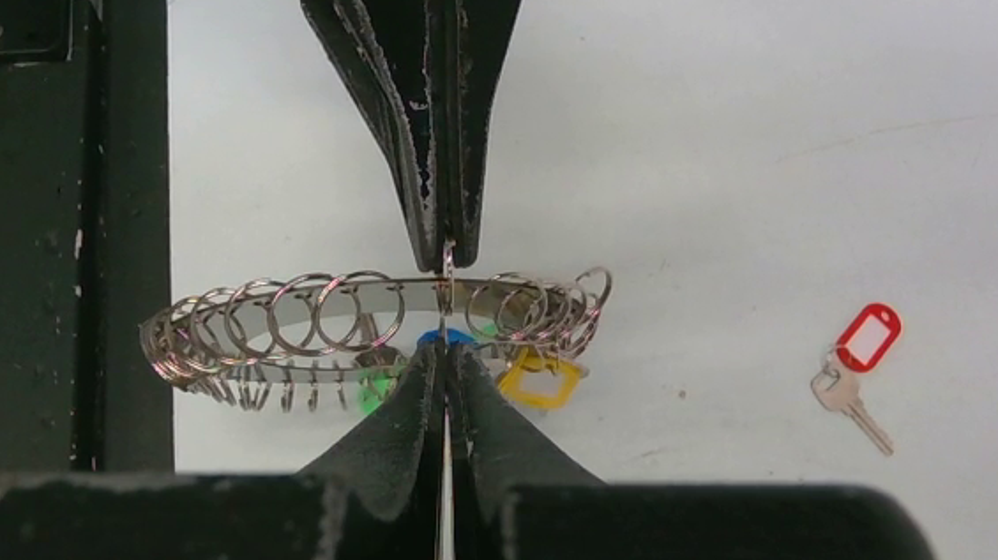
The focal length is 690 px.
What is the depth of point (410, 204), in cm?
15.7
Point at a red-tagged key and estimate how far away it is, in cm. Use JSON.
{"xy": [866, 340], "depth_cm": 37.0}
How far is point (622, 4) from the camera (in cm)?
43.2
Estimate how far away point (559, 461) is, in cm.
8.4
